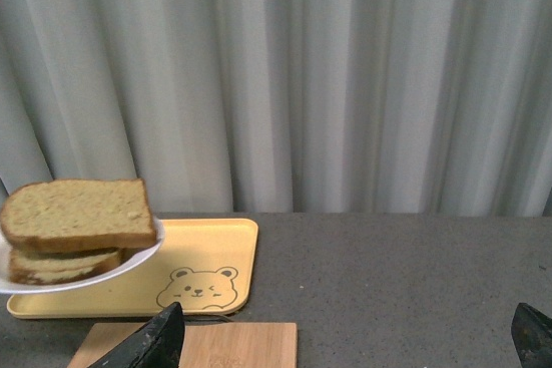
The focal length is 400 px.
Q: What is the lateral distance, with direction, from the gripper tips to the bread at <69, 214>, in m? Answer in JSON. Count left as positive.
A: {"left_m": 0.265}
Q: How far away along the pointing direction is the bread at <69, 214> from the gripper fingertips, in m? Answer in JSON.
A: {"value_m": 0.298}
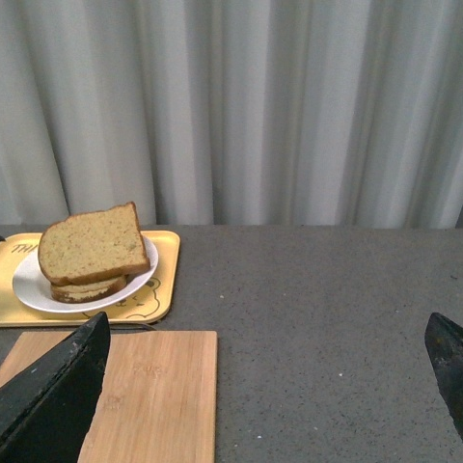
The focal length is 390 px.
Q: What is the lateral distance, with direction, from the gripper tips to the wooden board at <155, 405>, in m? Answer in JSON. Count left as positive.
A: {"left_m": 0.080}
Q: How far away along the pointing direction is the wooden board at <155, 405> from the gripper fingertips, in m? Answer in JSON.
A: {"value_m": 0.167}
